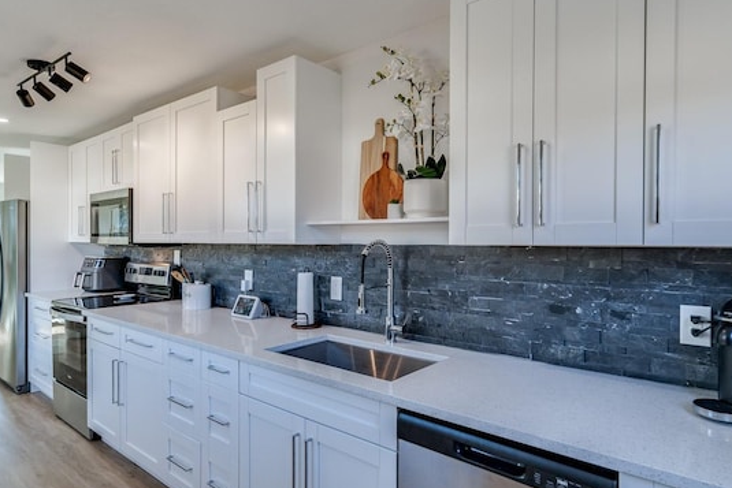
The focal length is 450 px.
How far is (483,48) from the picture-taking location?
5.16ft

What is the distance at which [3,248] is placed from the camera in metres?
4.40

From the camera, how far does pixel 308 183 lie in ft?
7.79

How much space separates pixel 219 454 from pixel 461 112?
1.84m

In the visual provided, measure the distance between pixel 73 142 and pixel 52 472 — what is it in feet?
11.2

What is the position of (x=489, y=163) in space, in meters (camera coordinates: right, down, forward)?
(0.43, -0.28, 1.56)

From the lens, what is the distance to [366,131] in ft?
7.88

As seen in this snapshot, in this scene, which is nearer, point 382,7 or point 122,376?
point 382,7

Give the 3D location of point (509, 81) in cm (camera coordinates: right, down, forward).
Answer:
(49, -56, 151)

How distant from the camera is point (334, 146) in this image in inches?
98.1

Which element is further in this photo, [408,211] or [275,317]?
[275,317]

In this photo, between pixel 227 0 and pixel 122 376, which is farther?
pixel 122 376

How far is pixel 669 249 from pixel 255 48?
2.17 meters

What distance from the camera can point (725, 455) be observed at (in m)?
1.00

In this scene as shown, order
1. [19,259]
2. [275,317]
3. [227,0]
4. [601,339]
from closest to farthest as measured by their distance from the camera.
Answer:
[601,339] → [227,0] → [275,317] → [19,259]

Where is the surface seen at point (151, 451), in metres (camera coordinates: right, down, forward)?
(-1.20, 1.16, 2.60)

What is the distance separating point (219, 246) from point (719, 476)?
119 inches

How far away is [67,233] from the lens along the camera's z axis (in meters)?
4.55

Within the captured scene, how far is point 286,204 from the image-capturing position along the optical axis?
92.7 inches

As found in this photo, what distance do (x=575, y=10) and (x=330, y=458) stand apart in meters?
1.72

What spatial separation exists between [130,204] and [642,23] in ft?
11.5

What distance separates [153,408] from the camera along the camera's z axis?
8.38 ft

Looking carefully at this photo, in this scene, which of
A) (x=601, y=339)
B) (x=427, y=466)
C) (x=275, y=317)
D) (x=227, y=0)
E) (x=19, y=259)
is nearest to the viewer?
(x=427, y=466)
